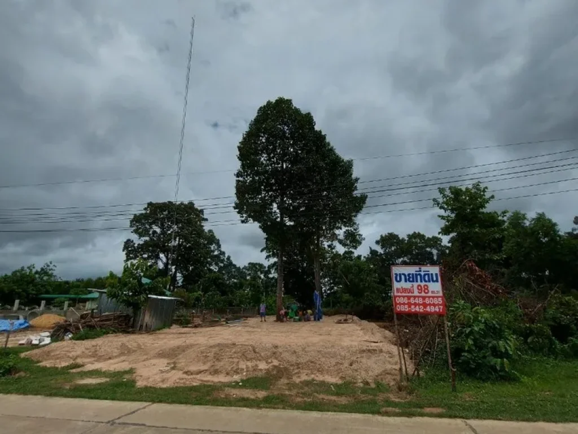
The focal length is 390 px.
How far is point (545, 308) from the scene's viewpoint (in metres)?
14.5

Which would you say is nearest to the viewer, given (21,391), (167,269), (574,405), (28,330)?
(574,405)

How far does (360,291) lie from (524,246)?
51.3ft

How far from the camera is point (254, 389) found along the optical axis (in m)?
8.66

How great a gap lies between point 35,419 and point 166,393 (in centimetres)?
242

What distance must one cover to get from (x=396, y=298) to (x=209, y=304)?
3825 cm

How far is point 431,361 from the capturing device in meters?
10.6

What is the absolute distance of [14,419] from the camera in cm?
646

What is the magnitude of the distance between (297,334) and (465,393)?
11543 millimetres

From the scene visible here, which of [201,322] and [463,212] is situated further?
[201,322]

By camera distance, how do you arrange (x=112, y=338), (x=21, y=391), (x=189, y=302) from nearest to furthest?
(x=21, y=391)
(x=112, y=338)
(x=189, y=302)

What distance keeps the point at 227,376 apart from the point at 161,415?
3471 millimetres

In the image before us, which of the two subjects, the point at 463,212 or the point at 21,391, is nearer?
the point at 21,391

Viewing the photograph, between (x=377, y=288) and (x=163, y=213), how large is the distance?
1235 inches

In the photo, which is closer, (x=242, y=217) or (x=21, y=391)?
(x=21, y=391)

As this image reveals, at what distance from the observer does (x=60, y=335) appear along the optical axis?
19391mm

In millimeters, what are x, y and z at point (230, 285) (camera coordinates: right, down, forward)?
(-8258, 9694, 55031)

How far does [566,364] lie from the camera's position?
11.8 m

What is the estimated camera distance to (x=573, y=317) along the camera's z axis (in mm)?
14000

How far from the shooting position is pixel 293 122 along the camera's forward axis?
1239 inches

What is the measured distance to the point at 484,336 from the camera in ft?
33.8

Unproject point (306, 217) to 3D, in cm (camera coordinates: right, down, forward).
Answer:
(137, 7, 3105)

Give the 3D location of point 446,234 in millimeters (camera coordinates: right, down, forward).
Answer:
(10883, 1192, 26953)
